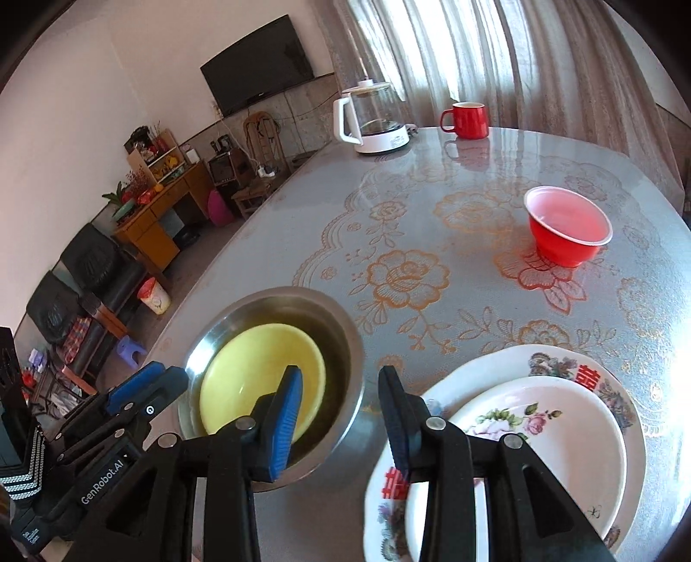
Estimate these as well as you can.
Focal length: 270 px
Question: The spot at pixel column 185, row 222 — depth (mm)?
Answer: Roughly 2734 millimetres from the viewpoint.

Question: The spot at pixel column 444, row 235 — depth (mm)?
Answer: Roughly 300 millimetres from the viewpoint.

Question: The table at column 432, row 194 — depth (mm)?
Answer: Roughly 367 millimetres from the viewpoint.

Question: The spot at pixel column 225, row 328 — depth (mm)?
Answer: Roughly 241 millimetres from the viewpoint.

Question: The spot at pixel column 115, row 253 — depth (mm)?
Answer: Roughly 1847 millimetres from the viewpoint.

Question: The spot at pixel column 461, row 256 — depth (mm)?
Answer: Roughly 271 millimetres from the viewpoint.

